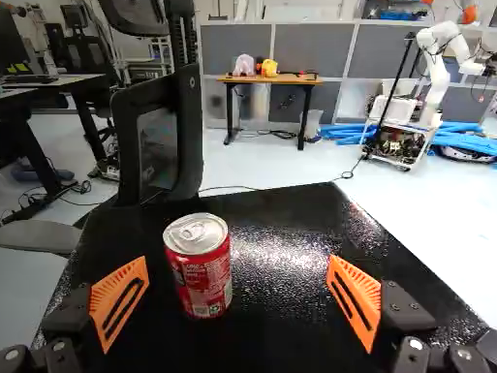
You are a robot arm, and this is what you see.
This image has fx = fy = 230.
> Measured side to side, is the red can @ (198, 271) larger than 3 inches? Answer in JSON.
{"value": false}
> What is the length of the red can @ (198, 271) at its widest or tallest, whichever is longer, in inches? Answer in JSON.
{"value_in": 4.3}
